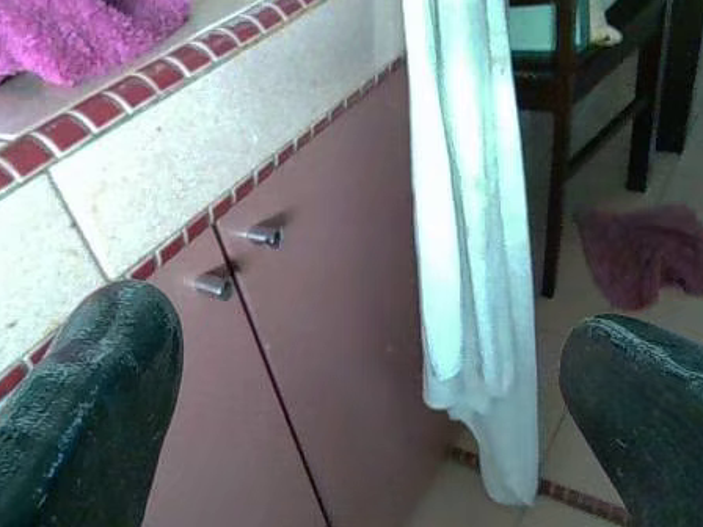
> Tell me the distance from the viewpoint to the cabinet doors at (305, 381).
Its depth is about 0.574 m.
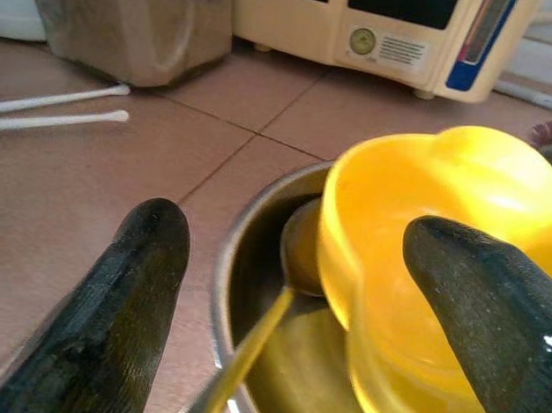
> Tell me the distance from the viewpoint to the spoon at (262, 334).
Its depth is about 0.126 m.
